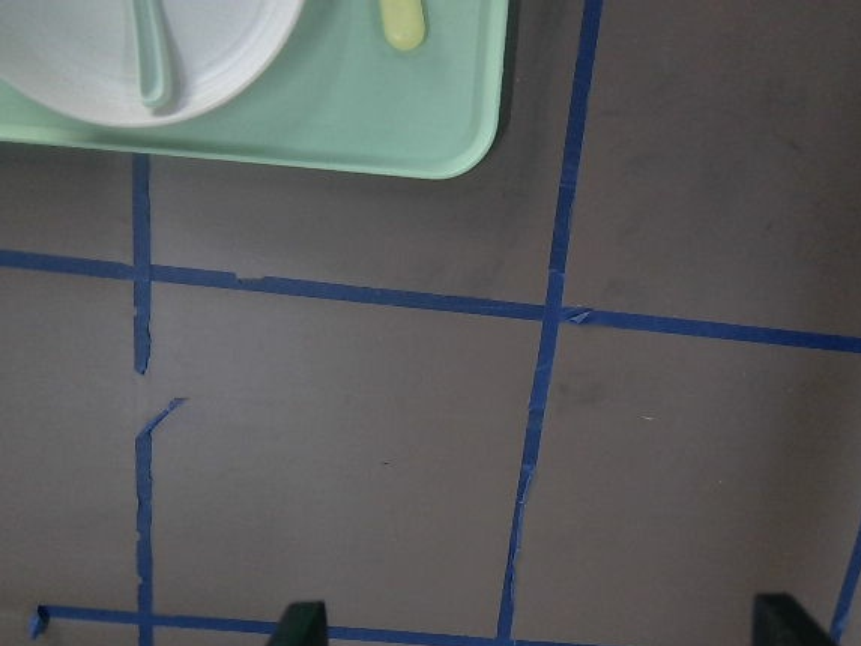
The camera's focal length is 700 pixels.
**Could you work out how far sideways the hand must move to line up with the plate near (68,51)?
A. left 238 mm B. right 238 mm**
A. left 238 mm

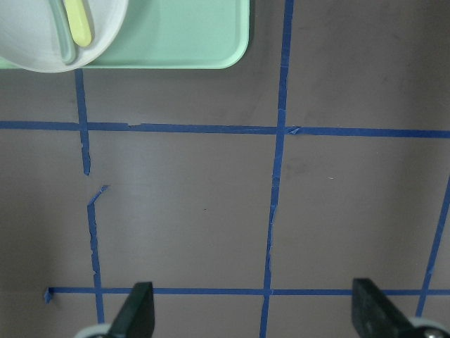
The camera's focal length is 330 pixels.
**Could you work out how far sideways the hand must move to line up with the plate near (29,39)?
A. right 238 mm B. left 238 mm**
B. left 238 mm

